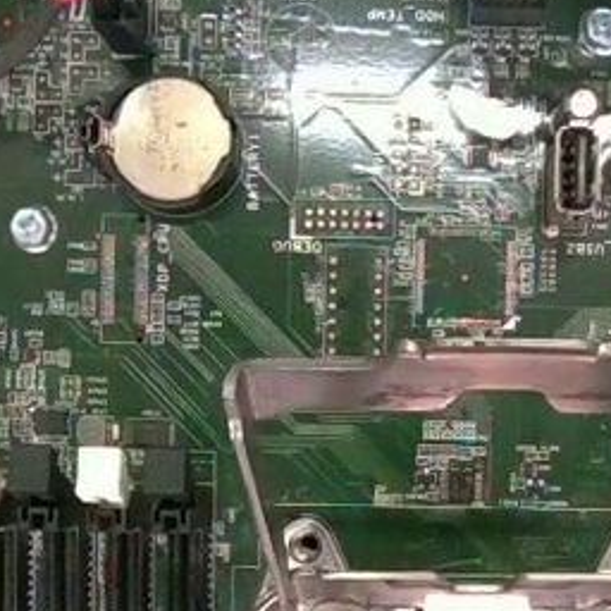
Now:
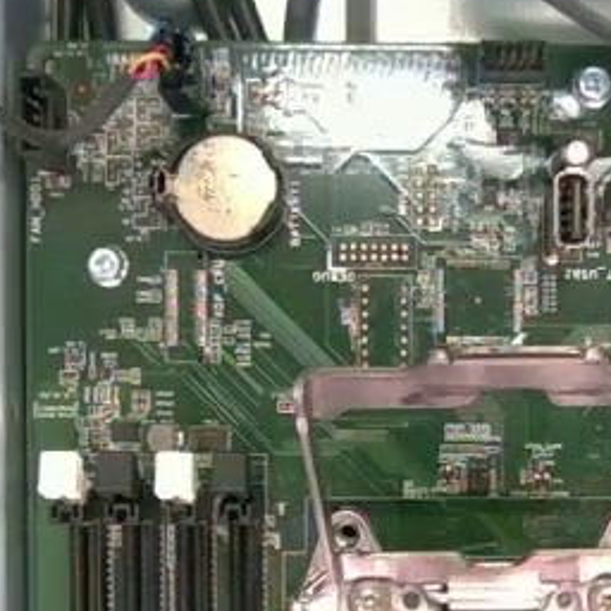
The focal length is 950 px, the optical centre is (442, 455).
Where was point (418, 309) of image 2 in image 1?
[395, 286]
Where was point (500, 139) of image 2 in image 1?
[493, 90]
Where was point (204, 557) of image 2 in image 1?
[138, 570]
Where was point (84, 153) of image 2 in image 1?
[9, 98]
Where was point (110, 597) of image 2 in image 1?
out of view
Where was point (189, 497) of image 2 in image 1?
[118, 500]
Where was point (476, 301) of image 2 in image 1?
[462, 278]
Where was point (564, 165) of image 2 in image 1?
[567, 119]
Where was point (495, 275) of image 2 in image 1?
[484, 248]
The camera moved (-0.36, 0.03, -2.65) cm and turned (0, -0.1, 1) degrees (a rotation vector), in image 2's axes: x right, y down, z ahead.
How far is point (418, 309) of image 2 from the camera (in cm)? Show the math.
In image 1: (395, 286)
Lens distortion: small
Without the rotation = (395, 286) rotated by (0, 0.1, -1) degrees = (394, 287)
Disparity in x = 394 − 418 = -24 px
Pixels from centre = 394 − 442 = -48 px
Depth = (focal length × move right − pixels from centre × move ahead) ÷ disparity = (950 × (-0.36) − (-48) × (-2.65)) ÷ (-24) = (-342 − 127.2) ÷ (-24) = -469.2 ÷ (-24) = 19.6 cm
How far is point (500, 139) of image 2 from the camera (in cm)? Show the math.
In image 1: (493, 90)
Lens distortion: small
Without the rotation = (493, 90) rotated by (0, 0.1, -1) degrees = (488, 89)
Disparity in y = 89 − 139 = -50 px
Pixels from centre = 89 − 455 = -366 px
Depth = (focal length × move down − pixels from centre × move ahead) ÷ disparity = (950 × 0.03 − (-366) × (-2.65)) ÷ (-50) = (28.5 − 969.9) ÷ (-50) = -941.4 ÷ (-50) = 18.8 cm
